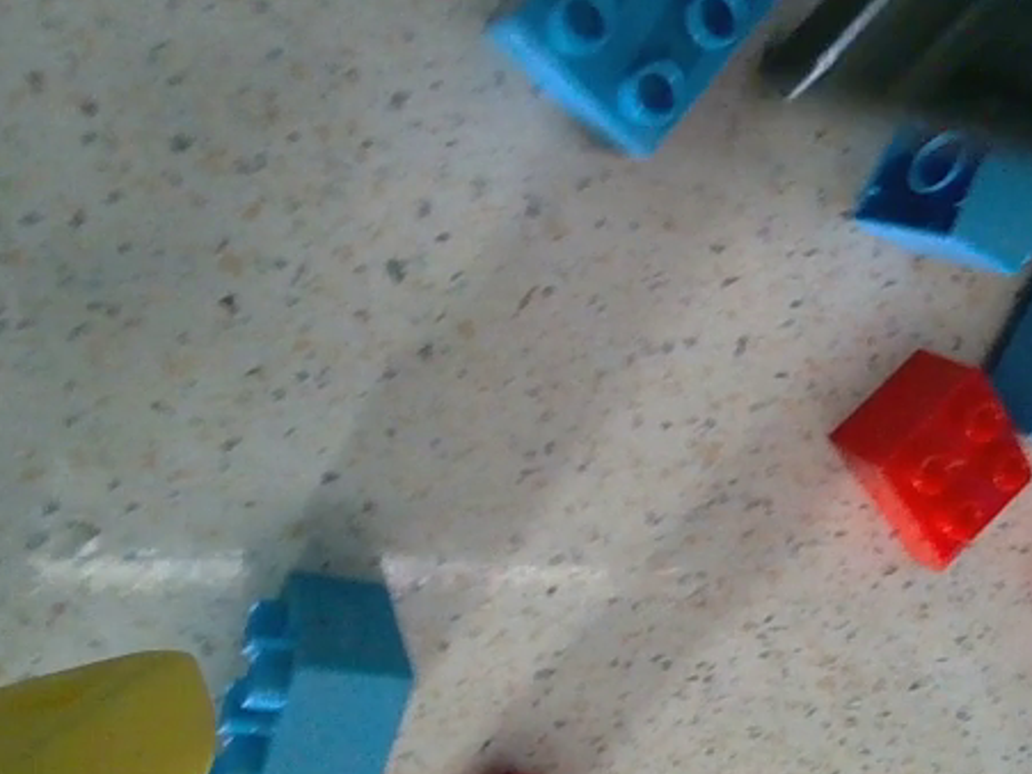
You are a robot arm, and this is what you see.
The long blue brick seen at [312, 715] stays where it is. Does the red plastic brick seen at [934, 449] need to move up or down in the image to get there? -> down
Check this for me: is the red plastic brick seen at [934, 449] wider than 10 cm? (yes/no) -> no
Does the long blue brick seen at [312, 715] appear to the left or to the right of the red plastic brick seen at [934, 449] in the frame? -> left
